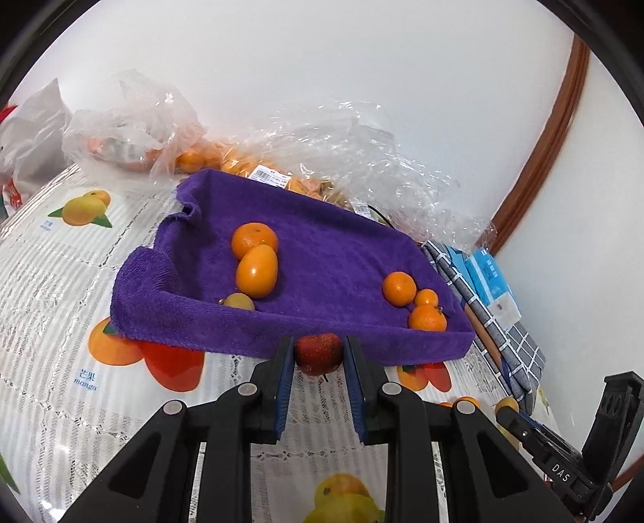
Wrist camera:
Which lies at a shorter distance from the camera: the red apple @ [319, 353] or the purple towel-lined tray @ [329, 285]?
the red apple

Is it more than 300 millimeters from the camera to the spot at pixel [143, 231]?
nope

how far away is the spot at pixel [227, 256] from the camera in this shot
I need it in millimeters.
214 millimeters

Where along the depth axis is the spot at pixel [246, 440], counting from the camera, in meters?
0.060 meters

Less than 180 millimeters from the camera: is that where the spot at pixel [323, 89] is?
nope

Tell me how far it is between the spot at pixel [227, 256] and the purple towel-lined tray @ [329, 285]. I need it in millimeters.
104 millimeters

